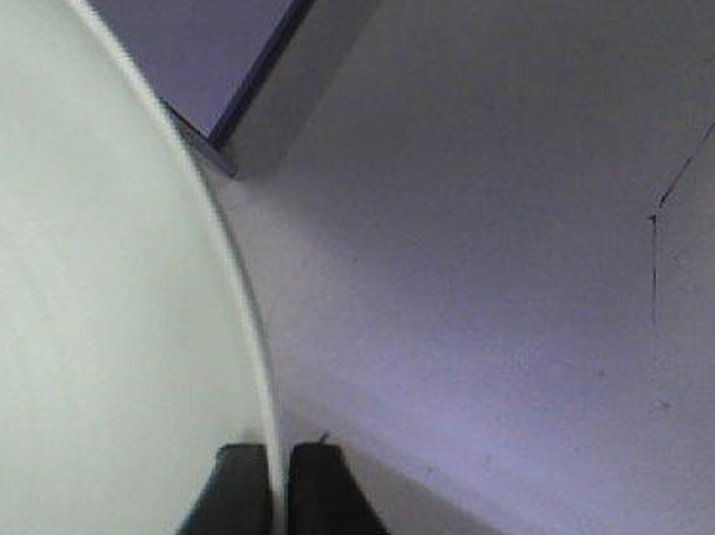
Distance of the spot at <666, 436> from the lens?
40.1 in
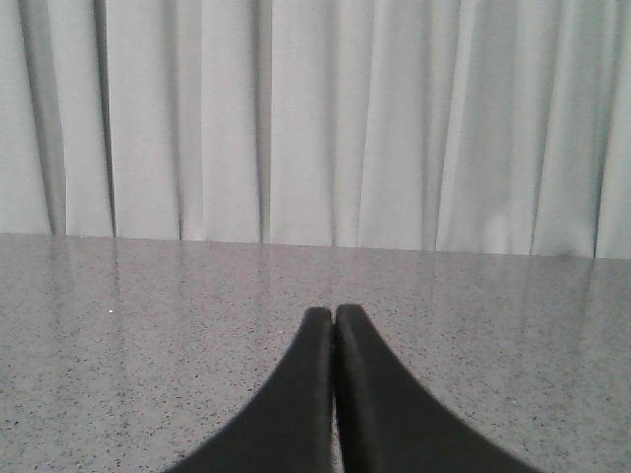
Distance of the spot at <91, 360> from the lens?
16.2 in
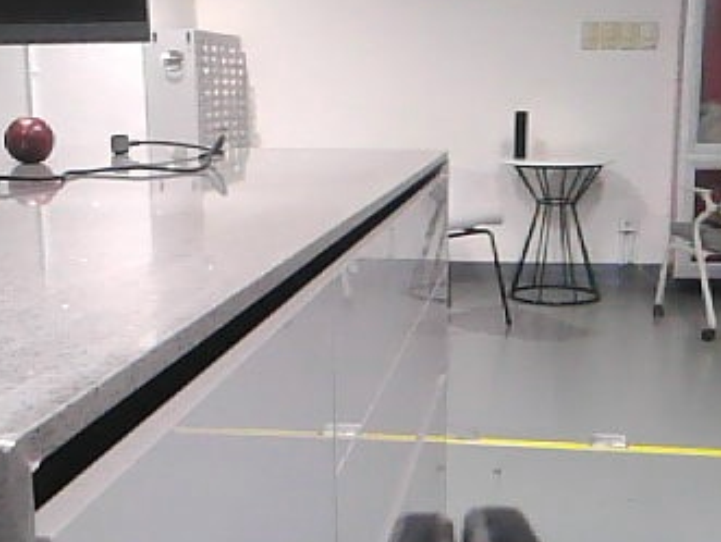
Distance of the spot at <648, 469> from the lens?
122.9 in
